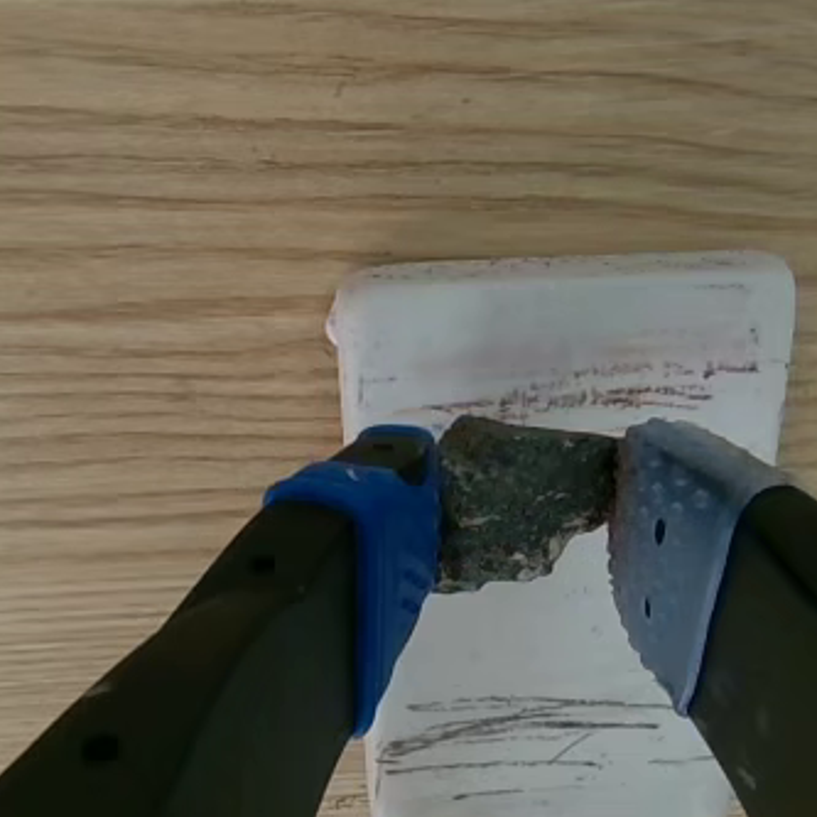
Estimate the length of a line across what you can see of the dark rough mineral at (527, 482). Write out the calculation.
Physical span ≈ 2.2 cm
Edges: (527, 428), (527, 580)
Apparent span = 580 - 428 = 152 px
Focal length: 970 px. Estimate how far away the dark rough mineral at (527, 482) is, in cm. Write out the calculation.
Distance = focal length × physical span / apparent span = 970 × 2.2 / 152 = 14.0 cm
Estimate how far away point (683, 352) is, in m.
0.125
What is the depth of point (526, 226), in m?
0.130
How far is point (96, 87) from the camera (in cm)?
11.8
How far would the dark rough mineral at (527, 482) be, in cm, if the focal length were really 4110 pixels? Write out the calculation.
Distance = focal length × physical span / apparent span = 4110 × 2.2 / 152 = 59.5 cm
